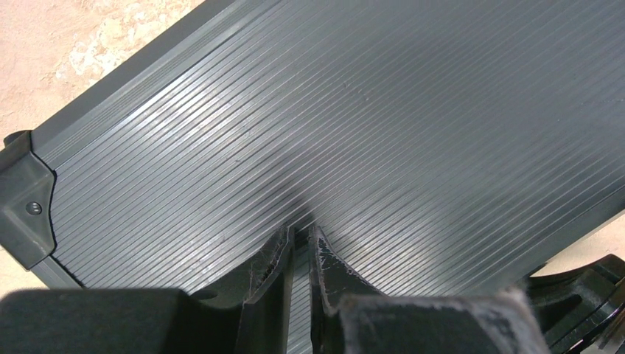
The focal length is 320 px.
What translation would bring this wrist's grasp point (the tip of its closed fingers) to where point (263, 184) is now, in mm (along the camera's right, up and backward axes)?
(-17, 23, 2)

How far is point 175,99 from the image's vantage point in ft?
0.446

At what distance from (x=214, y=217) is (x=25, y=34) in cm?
20.0

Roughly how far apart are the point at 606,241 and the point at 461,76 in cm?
25.3

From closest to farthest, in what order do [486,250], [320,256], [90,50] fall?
1. [320,256]
2. [486,250]
3. [90,50]

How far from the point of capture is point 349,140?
14.5 centimetres

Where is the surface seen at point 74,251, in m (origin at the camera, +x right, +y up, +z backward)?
(-0.112, -0.033, -0.144)

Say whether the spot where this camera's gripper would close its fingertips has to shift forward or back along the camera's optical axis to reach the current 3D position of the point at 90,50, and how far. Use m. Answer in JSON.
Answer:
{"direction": "forward", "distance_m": 0.068}

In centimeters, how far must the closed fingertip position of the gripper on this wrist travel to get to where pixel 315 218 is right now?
1.0

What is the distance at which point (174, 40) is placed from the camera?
13.3 cm

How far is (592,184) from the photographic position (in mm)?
159

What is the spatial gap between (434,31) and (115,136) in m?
0.147

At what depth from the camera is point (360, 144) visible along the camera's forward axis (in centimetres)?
14.6

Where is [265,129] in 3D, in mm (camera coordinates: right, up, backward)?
(-23, 23, -141)

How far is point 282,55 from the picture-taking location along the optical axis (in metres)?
0.136

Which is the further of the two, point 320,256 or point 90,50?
point 90,50

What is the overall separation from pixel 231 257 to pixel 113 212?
0.056m

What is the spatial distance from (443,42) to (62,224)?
0.190 m

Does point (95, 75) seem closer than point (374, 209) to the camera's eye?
No

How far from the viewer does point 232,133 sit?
0.462ft

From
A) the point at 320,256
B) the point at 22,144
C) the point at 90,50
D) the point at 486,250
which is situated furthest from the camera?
the point at 90,50

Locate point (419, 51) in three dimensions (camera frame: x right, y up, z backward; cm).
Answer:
(4.5, 5.7, -14.0)

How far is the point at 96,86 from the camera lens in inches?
5.39

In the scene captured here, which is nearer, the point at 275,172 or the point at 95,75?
the point at 275,172

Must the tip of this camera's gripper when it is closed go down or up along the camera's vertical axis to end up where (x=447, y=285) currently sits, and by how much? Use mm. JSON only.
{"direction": "down", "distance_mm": 30}

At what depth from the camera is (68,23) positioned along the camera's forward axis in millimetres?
213

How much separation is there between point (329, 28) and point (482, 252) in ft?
0.432
